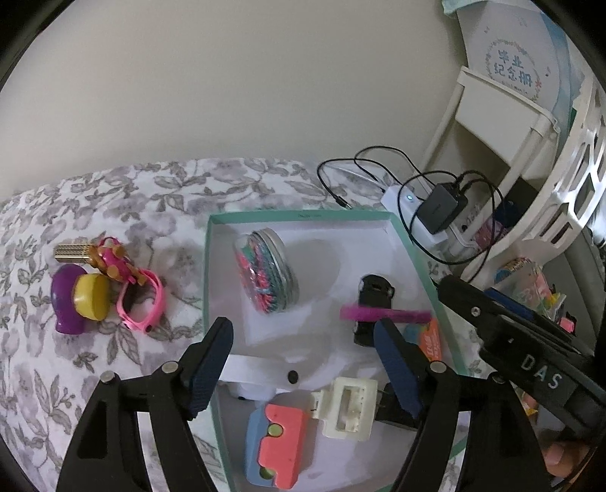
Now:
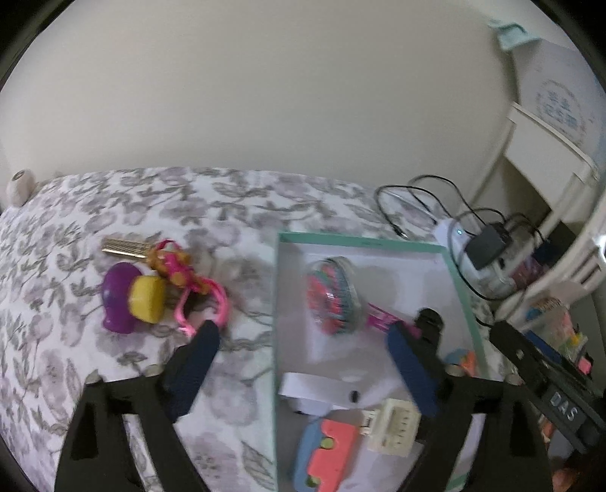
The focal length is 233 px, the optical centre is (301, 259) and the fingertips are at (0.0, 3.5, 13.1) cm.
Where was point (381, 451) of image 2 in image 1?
[337, 436]
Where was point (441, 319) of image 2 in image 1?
[390, 285]
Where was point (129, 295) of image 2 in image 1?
[73, 295]
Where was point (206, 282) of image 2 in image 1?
[143, 273]
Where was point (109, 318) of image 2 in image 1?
[59, 321]
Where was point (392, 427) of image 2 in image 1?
[349, 408]
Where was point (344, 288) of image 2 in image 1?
[269, 260]
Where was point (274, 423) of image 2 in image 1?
[219, 412]
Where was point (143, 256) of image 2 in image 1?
[88, 256]
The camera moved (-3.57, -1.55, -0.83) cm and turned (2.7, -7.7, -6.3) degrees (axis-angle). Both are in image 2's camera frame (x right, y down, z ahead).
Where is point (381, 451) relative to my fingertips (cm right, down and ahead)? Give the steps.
Match in image 1: (337, 436)
Lens distortion: too large to triangulate
Depth by eye ≈ 13.0 cm
Right of the camera ≈ 6.3 cm
Down from the camera ≈ 15.3 cm
From the fingertips = (right, down, depth) - fingertips = (6.3, 15.3, 13.0) - (0.0, 3.5, 13.1) = (6.3, 11.8, -0.1) cm
Between the fingers? no
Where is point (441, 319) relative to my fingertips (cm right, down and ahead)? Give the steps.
Match in image 1: (390, 285)
Lens distortion: too large to triangulate
Depth by eye ≈ 21.4 cm
Right of the camera ≈ 15.1 cm
Down from the camera ≈ 6.5 cm
From the fingertips = (right, down, depth) - fingertips = (15.1, 6.5, 21.4) - (0.0, 3.5, 13.1) = (15.1, 3.0, 8.3) cm
Between the fingers? no
